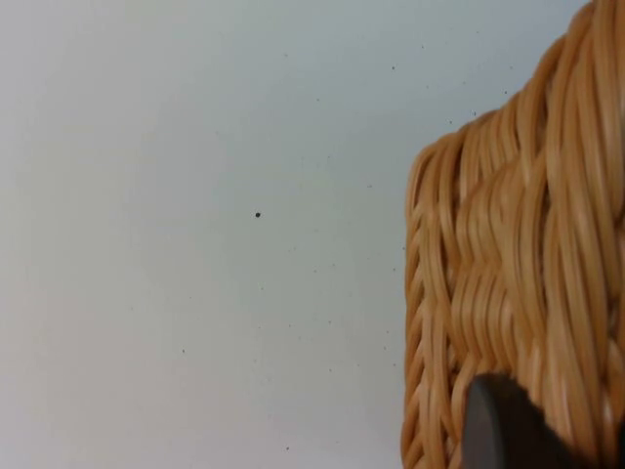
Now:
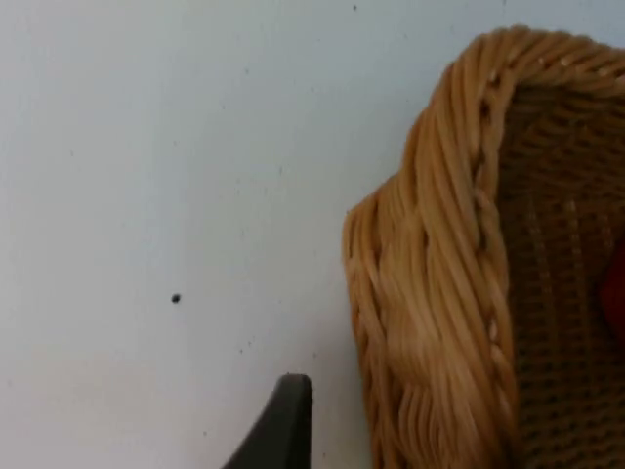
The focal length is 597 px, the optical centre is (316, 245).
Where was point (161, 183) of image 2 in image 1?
[260, 151]
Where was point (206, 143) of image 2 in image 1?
[288, 133]
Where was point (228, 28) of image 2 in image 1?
[311, 70]
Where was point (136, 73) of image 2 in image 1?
[255, 91]
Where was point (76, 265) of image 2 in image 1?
[210, 187]
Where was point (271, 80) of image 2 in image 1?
[333, 101]
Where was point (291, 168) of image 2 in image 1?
[336, 154]
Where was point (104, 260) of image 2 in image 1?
[224, 187]
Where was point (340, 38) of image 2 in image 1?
[382, 80]
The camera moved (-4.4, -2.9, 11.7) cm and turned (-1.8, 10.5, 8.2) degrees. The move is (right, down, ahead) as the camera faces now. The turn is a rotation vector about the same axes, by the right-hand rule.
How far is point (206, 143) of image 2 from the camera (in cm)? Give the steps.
In image 1: (288, 133)
Lens distortion: small
With the camera's turn undone = (288, 133) rotated by (1.8, -10.5, -8.2) degrees = (158, 123)
Shift in x = 158 - 206 = -48 px
Pixels from centre = 158 - 316 = -158 px
Depth = (focal length * move right - pixels from centre * move ahead) / shift = (597 * (-4.4) - (-158) * 11.7) / (-48) = (-2626.8 - (-1848.6)) / (-48) = -778.2 / (-48) = 16.2 cm
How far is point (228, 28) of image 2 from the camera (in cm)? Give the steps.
In image 1: (311, 70)
Lens distortion: small
With the camera's turn undone = (311, 70) rotated by (1.8, -10.5, -8.2) degrees = (173, 56)
Shift in x = 173 - 228 = -55 px
Pixels from centre = 173 - 316 = -143 px
Depth = (focal length * move right - pixels from centre * move ahead) / shift = (597 * (-4.4) - (-143) * 11.7) / (-55) = (-2626.8 - (-1673.1)) / (-55) = -953.7 / (-55) = 17.3 cm
